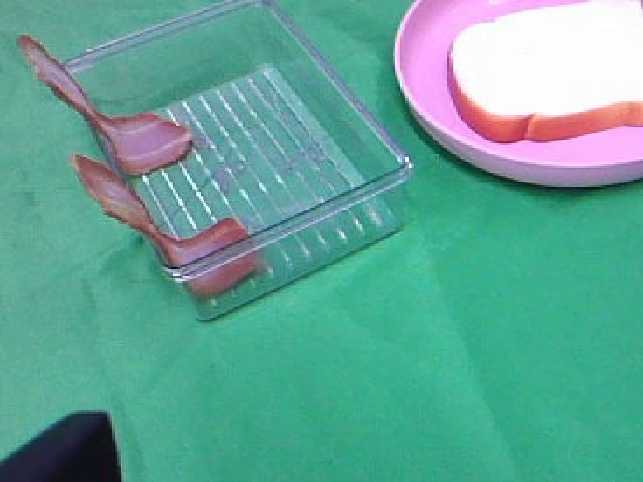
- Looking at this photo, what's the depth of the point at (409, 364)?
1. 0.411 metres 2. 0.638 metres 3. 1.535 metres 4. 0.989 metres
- 1
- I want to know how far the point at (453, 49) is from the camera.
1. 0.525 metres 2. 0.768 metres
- 1
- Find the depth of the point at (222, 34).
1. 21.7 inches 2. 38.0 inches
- 1
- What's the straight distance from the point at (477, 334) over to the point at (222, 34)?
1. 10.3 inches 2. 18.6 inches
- 1
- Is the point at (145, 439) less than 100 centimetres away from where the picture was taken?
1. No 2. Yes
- 2
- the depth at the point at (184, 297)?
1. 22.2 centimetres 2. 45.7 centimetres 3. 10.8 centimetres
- 2
